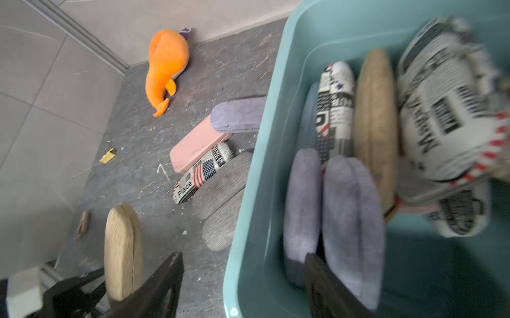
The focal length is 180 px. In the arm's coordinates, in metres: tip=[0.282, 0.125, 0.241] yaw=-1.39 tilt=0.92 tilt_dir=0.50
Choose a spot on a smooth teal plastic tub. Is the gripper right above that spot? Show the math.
Smooth teal plastic tub: pixel (447, 277)
Going straight down, the gripper lands at: (286, 249)
Offset right in the picture: about 0.166 m
Offset up in the picture: about -0.028 m
Picture right, in the arm's axes = (cos(yaw), sin(yaw)) = (cos(-1.39), sin(-1.39)) = (0.180, -0.984)
Picture up, in the arm's axes = (-sin(yaw), cos(yaw)) = (0.984, 0.180)
Move = offset right * picture right + offset up * picture up = 0.166 * (0.180, -0.984) + (-0.028) * (0.984, 0.180) = (0.002, -0.168) m
New position = tip + move = (0.282, 0.125) + (0.002, -0.168) = (0.284, -0.043) m
Distance to move = sqrt(0.002^2 + (-0.168)^2) = 0.168 m
Lined up (within 0.02 m)? 0.168 >= 0.02, so no
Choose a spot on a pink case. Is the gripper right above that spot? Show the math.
Pink case: pixel (202, 138)
Going straight down, the gripper lands at: (286, 249)
Offset right in the picture: about -0.187 m
Offset up in the picture: about 0.204 m
Picture right, in the arm's axes = (cos(yaw), sin(yaw)) = (cos(-1.39), sin(-1.39)) = (0.180, -0.984)
Picture up, in the arm's axes = (-sin(yaw), cos(yaw)) = (0.984, 0.180)
Move = offset right * picture right + offset up * picture up = -0.187 * (0.180, -0.984) + 0.204 * (0.984, 0.180) = (0.167, 0.221) m
New position = tip + move = (0.282, 0.125) + (0.167, 0.221) = (0.449, 0.346) m
Distance to move = sqrt(0.167^2 + 0.221^2) = 0.277 m
Lined up (within 0.02 m)? 0.277 >= 0.02, so no
